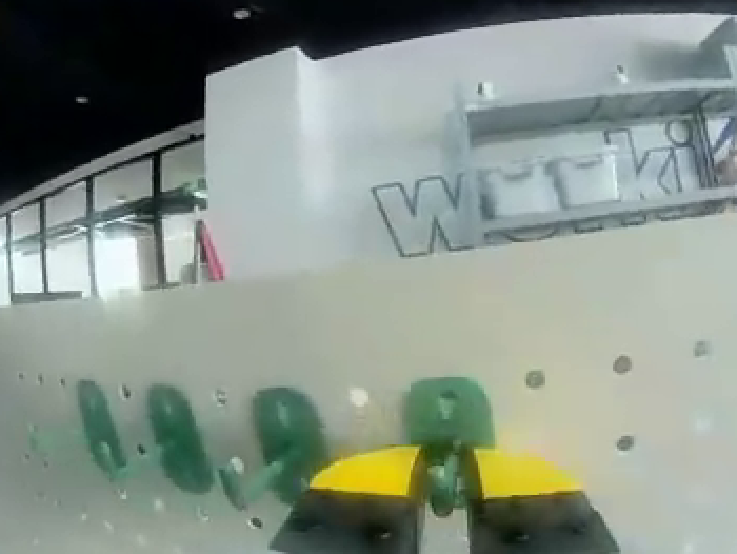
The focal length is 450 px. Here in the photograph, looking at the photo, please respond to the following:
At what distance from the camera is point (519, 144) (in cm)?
240.4

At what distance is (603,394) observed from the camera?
0.356 ft

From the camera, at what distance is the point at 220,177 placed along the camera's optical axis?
2.74 meters

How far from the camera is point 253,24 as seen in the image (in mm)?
2429

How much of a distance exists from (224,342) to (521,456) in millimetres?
97

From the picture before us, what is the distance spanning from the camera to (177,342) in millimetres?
145

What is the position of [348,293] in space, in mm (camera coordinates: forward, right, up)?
(127, -6, -5)

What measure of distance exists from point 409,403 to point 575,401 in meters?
0.05

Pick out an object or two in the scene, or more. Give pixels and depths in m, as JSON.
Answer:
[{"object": "green hook", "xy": [447, 416], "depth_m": 0.122}, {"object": "pegboard", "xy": [664, 352], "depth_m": 0.103}]

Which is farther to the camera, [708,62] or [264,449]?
[708,62]

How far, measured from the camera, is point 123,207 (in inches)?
156.57

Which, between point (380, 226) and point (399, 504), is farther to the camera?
point (380, 226)

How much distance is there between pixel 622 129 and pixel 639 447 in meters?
2.72

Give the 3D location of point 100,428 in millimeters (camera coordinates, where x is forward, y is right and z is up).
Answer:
(163, -120, -68)

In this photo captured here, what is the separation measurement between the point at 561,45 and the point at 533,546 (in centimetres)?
296.4

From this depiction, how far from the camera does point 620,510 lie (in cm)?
10.8

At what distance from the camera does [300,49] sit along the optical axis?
2.73 metres

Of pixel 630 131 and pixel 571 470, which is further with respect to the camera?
pixel 630 131
